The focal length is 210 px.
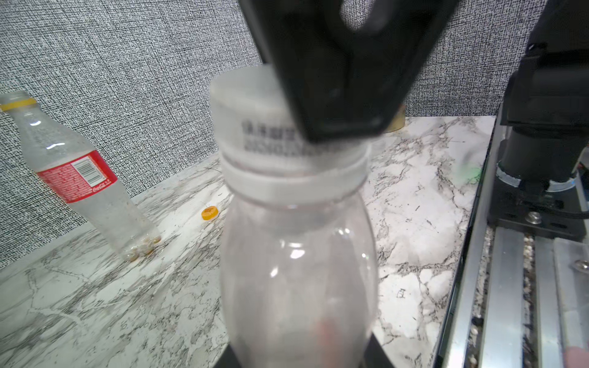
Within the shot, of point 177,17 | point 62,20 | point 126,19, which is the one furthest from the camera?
point 177,17

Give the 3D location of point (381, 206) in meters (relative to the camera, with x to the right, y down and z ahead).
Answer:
(0.118, 0.026, 0.304)

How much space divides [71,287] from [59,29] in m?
0.51

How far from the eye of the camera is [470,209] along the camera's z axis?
0.871 feet

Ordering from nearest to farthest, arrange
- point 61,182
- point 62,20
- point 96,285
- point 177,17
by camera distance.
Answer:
point 61,182 < point 96,285 < point 62,20 < point 177,17

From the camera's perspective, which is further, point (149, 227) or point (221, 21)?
point (221, 21)

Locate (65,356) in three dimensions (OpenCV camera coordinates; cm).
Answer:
(-26.4, 17.7, 23.0)

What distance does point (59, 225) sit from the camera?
495 millimetres

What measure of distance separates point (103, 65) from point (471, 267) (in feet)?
2.63

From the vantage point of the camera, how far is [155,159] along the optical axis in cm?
62.0

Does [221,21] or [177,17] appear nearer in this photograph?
[177,17]

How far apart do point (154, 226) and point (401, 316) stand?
1.286 feet

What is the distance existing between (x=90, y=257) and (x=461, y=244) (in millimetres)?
574

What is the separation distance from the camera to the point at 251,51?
793 mm

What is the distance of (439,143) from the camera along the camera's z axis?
40.9 cm

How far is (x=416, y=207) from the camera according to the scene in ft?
0.94

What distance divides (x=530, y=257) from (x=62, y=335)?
533mm

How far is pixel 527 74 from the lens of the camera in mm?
209

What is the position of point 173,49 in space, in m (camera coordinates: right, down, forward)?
(-0.372, -0.375, 0.598)

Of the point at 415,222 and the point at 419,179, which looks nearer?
the point at 415,222

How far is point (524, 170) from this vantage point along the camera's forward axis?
25.6 cm

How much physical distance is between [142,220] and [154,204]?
16.2cm

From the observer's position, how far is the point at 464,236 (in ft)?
0.77
